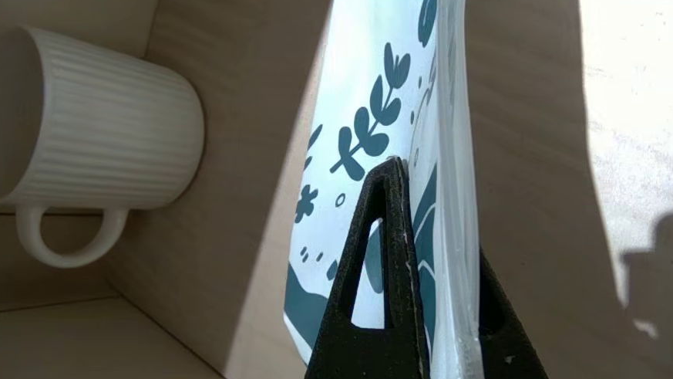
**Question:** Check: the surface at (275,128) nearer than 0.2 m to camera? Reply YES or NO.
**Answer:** NO

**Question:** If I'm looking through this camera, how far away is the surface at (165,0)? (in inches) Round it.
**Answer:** 14

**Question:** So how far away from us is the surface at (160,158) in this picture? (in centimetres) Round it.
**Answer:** 29

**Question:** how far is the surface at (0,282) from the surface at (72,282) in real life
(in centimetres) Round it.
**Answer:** 4

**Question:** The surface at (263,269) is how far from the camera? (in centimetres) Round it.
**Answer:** 28

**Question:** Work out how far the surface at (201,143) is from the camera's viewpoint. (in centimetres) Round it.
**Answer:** 31

